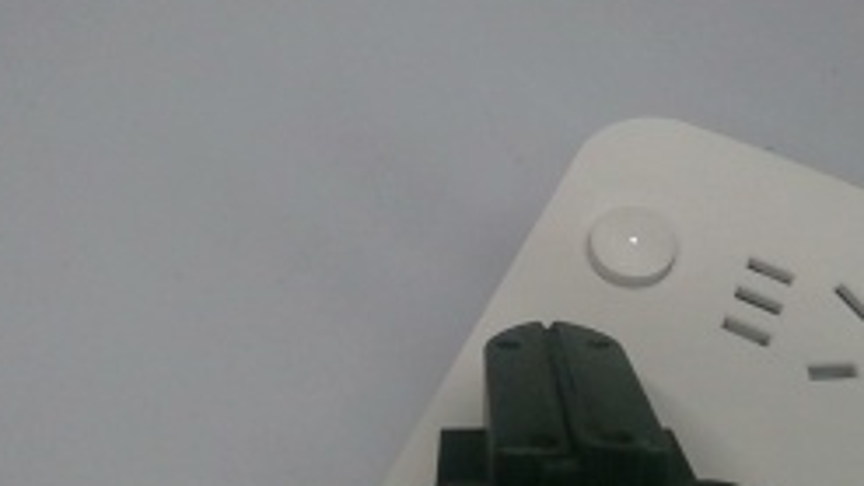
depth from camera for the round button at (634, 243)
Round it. 13 cm
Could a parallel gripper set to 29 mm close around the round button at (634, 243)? Yes
